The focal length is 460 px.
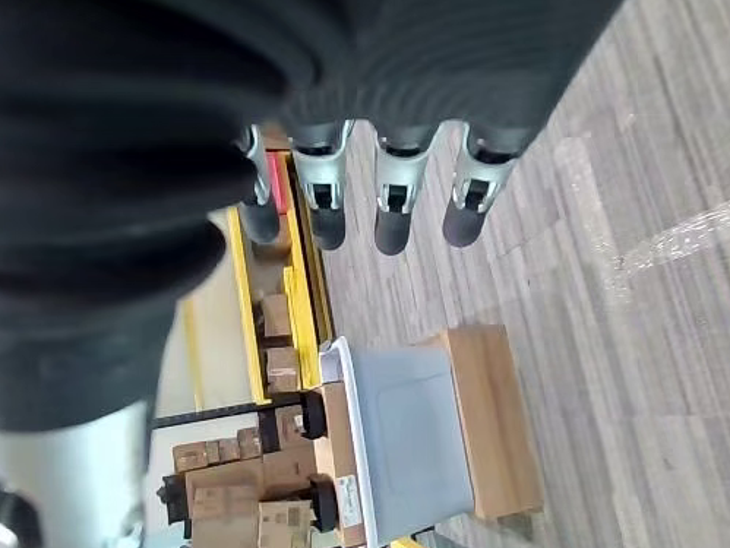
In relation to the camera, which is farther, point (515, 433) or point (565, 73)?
point (515, 433)

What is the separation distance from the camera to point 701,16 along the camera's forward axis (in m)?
0.896

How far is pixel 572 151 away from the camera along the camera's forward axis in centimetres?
118.7

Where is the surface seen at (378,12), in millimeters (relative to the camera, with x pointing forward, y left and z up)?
(74, -2, 39)

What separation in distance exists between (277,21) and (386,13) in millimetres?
17

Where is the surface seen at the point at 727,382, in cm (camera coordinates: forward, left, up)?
(87.3, -65.9, -20.0)

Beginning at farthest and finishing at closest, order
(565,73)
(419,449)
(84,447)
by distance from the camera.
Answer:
(419,449) > (565,73) > (84,447)

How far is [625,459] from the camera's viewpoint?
3.540 feet

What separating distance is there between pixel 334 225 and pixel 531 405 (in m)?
1.368

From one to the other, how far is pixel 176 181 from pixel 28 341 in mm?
30

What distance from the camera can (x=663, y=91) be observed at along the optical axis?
971 millimetres

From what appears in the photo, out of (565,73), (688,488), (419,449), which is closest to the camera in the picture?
(565,73)

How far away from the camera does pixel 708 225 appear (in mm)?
897

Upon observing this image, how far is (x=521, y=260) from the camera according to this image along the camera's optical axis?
1.385 metres

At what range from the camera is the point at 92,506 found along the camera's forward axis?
0.234 feet

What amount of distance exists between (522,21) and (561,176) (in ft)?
4.126

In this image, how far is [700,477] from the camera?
0.922 metres

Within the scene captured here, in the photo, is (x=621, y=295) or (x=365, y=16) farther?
(x=621, y=295)

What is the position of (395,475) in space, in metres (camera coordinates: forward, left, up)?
(1.196, -0.082, -0.543)

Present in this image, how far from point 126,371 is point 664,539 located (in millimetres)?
1282

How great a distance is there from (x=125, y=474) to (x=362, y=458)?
1.159 meters

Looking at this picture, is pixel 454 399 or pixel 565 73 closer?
pixel 565 73

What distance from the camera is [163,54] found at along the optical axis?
0.188 ft
